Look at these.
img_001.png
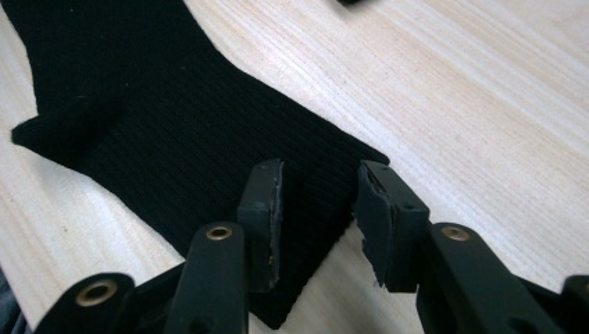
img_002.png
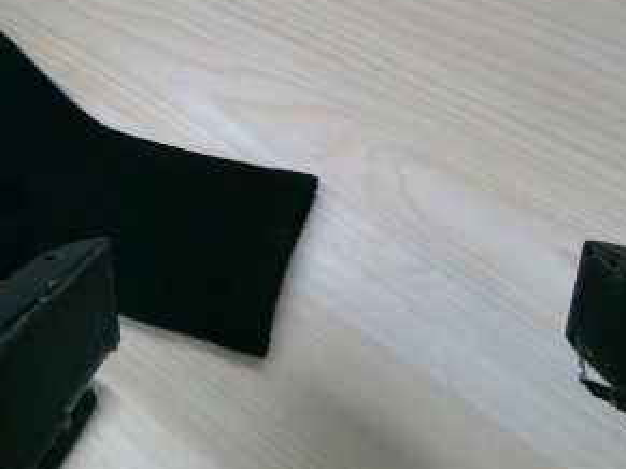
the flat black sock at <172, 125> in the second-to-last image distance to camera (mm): 113
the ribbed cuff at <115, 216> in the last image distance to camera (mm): 183
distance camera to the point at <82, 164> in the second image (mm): 195
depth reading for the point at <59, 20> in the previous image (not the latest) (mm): 148
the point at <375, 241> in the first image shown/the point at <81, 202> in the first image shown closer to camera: point at <375, 241> in the first image shown
